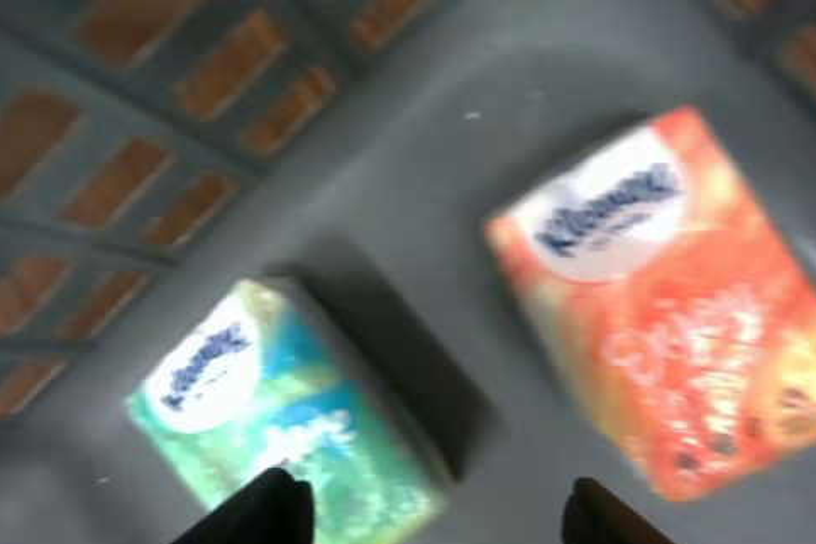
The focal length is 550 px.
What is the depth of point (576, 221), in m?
0.120
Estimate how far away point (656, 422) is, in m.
0.116
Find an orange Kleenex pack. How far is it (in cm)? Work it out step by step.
Pixel: (713, 366)
Opposite edges: (580, 161), (774, 461)
Span in pixels = sqrt((774 - 580)^2 + (461 - 161)^2) = 357 px
Physical span ≈ 7.5 cm
Distance = focal length * physical span / span in pixels = 550 * 7.5 / 357 = 11.6 cm
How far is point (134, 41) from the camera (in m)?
0.097
